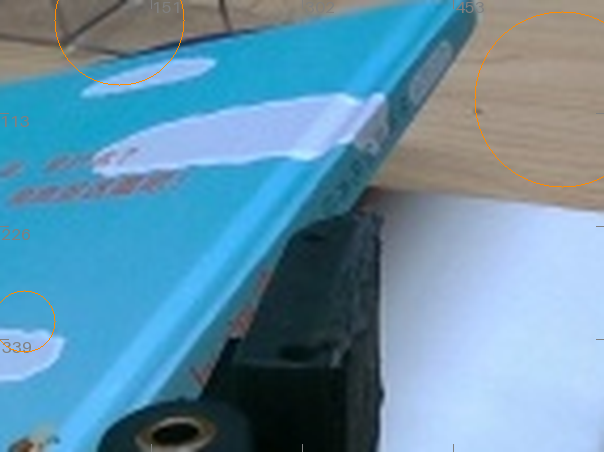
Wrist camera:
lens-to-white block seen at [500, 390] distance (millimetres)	161
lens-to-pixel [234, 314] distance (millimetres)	135
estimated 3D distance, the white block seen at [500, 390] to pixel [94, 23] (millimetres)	290
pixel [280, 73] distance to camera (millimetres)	200
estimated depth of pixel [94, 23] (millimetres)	400
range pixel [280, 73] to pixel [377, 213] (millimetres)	38
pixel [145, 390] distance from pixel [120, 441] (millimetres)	53
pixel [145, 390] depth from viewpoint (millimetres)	124
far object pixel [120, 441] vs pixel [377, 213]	pixel [377, 213]
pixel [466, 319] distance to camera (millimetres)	177
